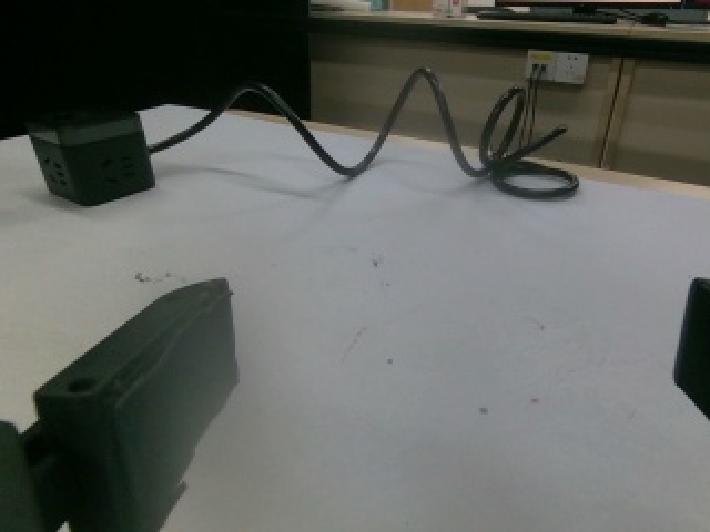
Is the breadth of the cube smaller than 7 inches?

yes

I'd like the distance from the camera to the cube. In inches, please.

13.2 inches

